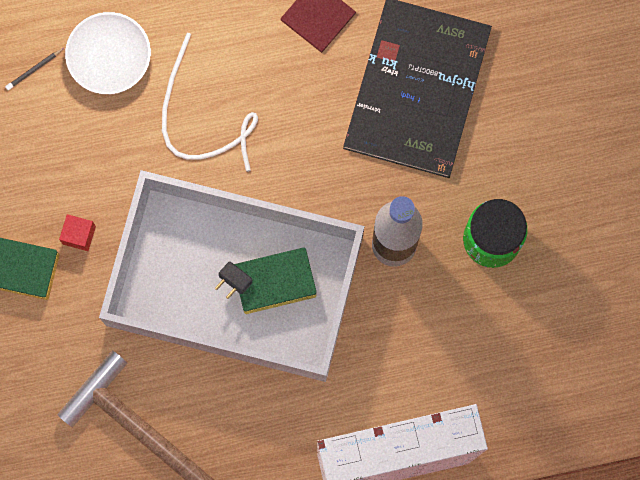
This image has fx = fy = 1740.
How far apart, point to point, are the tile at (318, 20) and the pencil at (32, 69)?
Roughly 39 cm.

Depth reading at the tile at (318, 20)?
237 cm.

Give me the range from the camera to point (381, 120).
Depth: 233 cm.

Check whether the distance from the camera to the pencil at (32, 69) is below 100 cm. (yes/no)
no

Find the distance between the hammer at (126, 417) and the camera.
Estimated at 225 cm.

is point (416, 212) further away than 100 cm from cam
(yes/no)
yes

